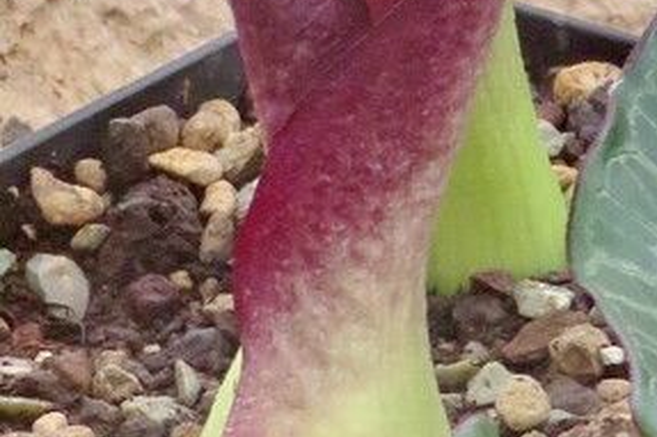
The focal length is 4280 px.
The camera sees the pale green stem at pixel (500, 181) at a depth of 60.8 cm.
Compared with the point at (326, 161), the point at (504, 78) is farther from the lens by 8.5 cm.
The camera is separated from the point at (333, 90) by 51.2 cm.
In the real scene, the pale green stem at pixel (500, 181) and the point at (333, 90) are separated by 9.9 cm, point to point.
